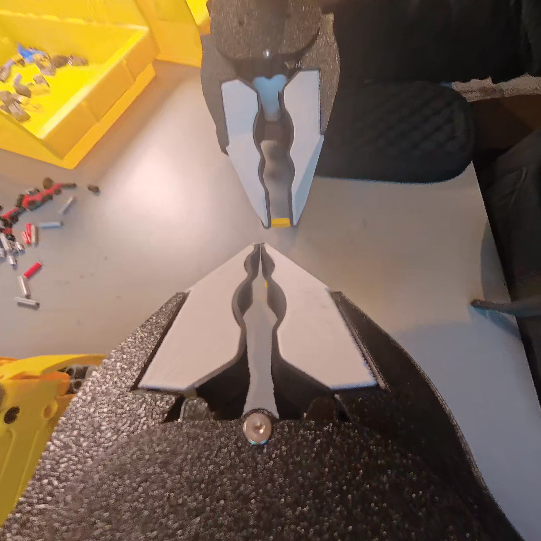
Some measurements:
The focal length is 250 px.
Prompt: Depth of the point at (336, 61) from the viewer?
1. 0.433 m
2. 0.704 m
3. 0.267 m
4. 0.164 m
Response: 4. 0.164 m

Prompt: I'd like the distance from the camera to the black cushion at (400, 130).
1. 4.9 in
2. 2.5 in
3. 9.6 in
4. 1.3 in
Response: 3. 9.6 in

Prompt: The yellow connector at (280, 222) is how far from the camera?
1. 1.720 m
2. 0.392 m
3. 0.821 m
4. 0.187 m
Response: 4. 0.187 m

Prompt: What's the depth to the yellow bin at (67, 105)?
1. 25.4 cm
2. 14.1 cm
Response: 1. 25.4 cm

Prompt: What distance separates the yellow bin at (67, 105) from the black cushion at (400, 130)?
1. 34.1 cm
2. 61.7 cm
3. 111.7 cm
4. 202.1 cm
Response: 1. 34.1 cm

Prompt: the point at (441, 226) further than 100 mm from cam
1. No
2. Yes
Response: 2. Yes

